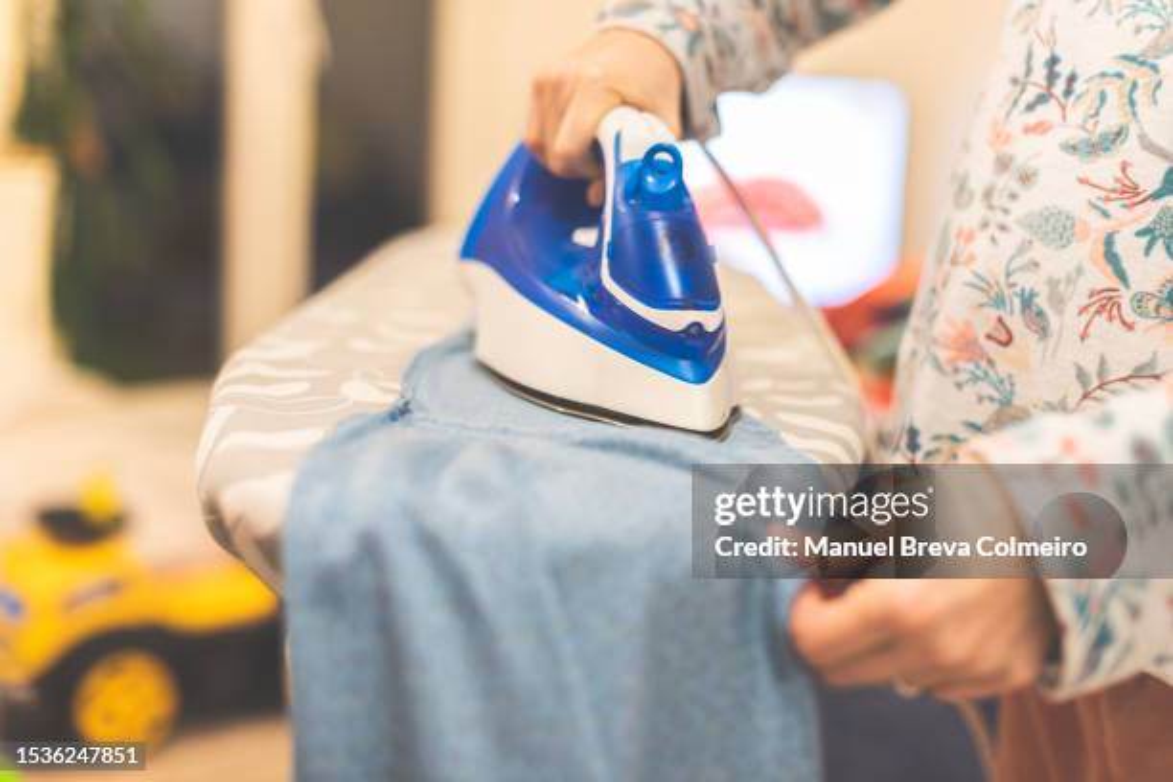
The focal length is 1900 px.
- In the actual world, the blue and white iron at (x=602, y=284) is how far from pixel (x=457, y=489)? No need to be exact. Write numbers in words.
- twenty-one centimetres
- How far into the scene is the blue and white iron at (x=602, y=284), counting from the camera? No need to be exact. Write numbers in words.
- ninety-seven centimetres
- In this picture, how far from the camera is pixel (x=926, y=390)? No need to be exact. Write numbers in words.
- ninety-five centimetres
